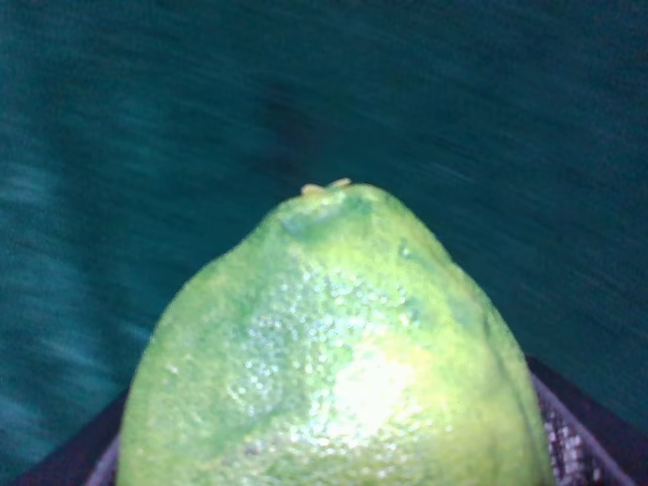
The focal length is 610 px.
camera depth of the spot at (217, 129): 219 millimeters
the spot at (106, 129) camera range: 216 millimeters
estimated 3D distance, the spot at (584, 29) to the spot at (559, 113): 32 millimeters
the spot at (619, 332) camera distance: 223 millimeters
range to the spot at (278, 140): 220 millimeters
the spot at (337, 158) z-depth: 220 millimeters
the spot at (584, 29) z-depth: 224 millimeters
